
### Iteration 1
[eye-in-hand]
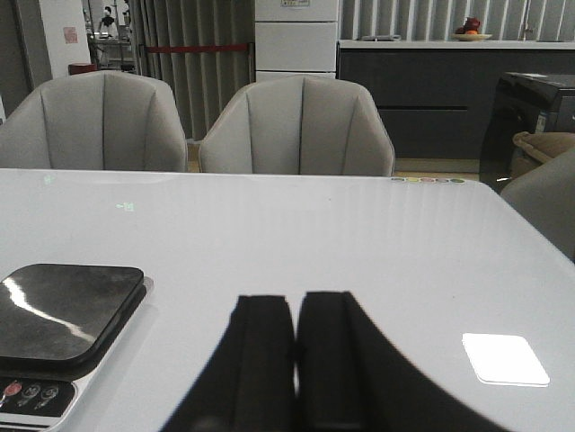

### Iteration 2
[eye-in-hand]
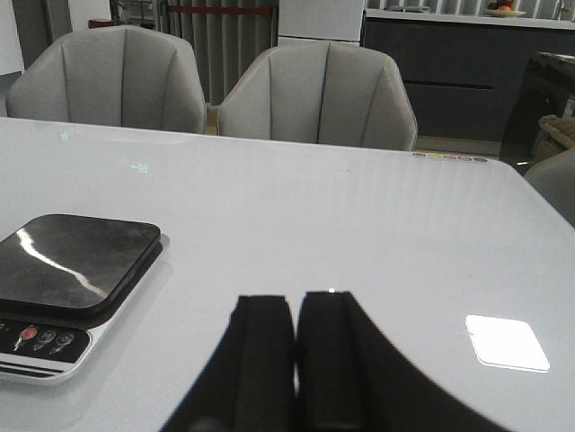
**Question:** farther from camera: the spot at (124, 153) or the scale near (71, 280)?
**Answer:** spot at (124, 153)

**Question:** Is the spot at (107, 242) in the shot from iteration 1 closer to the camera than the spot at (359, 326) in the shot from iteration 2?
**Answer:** nope

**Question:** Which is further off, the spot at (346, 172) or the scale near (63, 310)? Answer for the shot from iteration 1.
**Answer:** spot at (346, 172)

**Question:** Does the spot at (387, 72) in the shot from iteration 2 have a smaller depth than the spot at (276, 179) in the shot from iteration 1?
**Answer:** nope

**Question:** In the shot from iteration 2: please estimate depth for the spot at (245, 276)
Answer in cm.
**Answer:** 45.7

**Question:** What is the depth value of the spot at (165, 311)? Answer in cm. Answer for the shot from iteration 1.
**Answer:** 45.9

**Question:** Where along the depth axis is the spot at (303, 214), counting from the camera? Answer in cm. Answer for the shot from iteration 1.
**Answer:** 70.9

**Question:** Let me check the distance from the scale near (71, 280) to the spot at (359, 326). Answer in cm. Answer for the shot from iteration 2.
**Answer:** 33.5

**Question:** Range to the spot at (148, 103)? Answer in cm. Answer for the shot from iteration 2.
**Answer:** 117.4

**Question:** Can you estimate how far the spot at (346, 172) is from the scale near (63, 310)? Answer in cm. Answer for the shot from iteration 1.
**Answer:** 83.3

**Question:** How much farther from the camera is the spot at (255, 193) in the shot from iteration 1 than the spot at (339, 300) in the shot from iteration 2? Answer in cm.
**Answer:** 68.8

